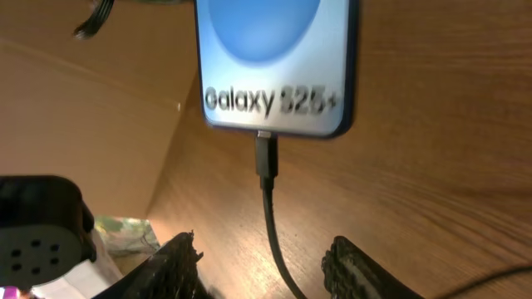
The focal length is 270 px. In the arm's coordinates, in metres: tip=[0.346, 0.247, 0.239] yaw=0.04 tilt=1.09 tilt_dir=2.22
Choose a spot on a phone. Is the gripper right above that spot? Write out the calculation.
Phone: at (278, 44)
Where the gripper would land: (462, 254)
Offset right in the picture ≈ 0.022 m (measured in the arm's xy plane; from this camera angle, the point appears left of the landing spot)
Offset up in the picture ≈ 0.069 m
Picture right, in the arm's axes = (cos(yaw), sin(yaw)) = (cos(0.04), sin(0.04)) = (0.999, 0.040)
Picture up, in the arm's axes = (-sin(yaw), cos(yaw)) = (-0.040, 0.999)
Move = offset right × picture right + offset up × picture up = 0.022 × (0.999, 0.040) + 0.069 × (-0.040, 0.999) = (0.019, 0.070) m
Target = tip + move = (0.346, 0.247) + (0.019, 0.070) = (0.365, 0.317) m
Length of the move = √(0.019² + 0.070²) = 0.073 m
Lined up (within 0.02 m)? 0.073 ≥ 0.02, so no
